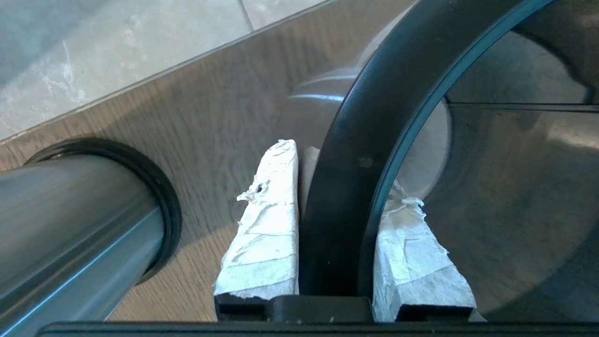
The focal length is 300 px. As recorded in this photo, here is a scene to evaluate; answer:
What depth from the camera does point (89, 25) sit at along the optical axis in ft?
1.370

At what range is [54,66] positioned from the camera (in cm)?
41.8

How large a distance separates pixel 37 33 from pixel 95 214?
0.278m

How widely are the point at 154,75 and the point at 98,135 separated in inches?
4.80

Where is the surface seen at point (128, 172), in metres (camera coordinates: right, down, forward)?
(-0.250, 0.006, 0.434)

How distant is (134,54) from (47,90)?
5.17 inches

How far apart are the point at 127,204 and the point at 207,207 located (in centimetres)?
11.5

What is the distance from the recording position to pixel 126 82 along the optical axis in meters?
0.435

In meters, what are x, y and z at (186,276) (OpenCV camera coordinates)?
(-0.187, 0.177, 0.488)

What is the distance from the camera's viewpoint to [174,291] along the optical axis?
1.603 ft

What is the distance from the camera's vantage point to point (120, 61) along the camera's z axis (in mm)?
430

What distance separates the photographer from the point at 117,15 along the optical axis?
1.382 feet

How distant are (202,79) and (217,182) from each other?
0.516 ft

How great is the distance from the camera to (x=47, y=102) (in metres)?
0.424

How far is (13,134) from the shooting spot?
42.6 cm

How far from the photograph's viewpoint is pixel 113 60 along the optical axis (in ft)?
1.405

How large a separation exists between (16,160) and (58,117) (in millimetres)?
88

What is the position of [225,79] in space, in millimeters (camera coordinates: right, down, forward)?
(-114, -134, 452)
